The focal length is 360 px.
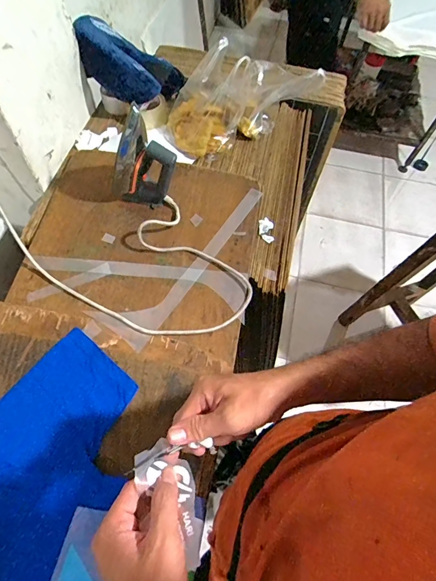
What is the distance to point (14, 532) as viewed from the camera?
1.695ft

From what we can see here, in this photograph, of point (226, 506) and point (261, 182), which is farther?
point (261, 182)

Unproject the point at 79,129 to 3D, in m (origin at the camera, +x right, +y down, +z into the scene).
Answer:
(-0.352, -0.409, 0.901)

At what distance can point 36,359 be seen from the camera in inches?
24.79

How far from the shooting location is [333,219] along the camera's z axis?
1.835 meters

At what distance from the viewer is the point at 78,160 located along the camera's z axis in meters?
0.826

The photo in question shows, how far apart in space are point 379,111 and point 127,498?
219.8 cm

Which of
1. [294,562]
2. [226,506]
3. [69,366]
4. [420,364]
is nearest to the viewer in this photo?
[294,562]

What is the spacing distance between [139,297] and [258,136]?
54.0 cm

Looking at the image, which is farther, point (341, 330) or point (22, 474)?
point (341, 330)

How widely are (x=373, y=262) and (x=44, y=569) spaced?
1.621m

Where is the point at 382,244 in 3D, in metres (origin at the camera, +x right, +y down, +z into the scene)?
(0.806, -0.230, 1.765)

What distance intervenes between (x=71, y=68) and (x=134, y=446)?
2.638 feet

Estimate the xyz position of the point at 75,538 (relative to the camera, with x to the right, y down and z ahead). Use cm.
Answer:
(-20.3, 35.2, 51.3)

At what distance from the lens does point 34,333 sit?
0.649m

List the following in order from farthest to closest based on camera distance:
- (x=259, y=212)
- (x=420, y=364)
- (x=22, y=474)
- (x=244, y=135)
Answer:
(x=244, y=135) → (x=259, y=212) → (x=22, y=474) → (x=420, y=364)

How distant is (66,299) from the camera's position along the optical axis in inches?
26.86

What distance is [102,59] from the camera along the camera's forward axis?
0.804 meters

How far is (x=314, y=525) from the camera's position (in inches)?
11.66

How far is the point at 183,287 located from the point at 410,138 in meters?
1.876

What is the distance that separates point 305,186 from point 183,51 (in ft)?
1.878

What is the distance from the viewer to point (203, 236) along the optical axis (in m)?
0.760

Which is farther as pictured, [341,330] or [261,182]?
[341,330]
